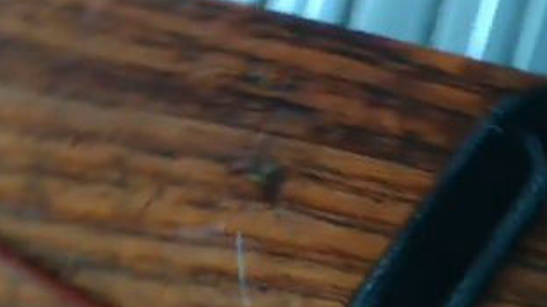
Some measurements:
[request] distance camera the spot at pixel (x=247, y=67)
[centimeters] Leave out the unit.
[reply] 36.2
[request] distance from camera to the spot at pixel (x=120, y=122)? [centimeters] Leave out the unit.
[reply] 36.7
[request] How far is the spot at pixel (x=360, y=50) from where the picture was taken? [centimeters] Leave out the unit.
[reply] 36.0
[request] camera to the spot at pixel (x=367, y=214) distance pls
[centimeters] Leave out the unit.
[reply] 36.7
[request] Depth to the spot at pixel (x=417, y=80), please. [centimeters] Leave out the unit.
[reply] 36.1
[request] Depth to the spot at pixel (x=353, y=80), please. [centimeters] Leave out the unit.
[reply] 36.2
[request] What's the camera depth reading for the spot at pixel (x=120, y=170)? [centimeters] Leave out the unit.
[reply] 36.8
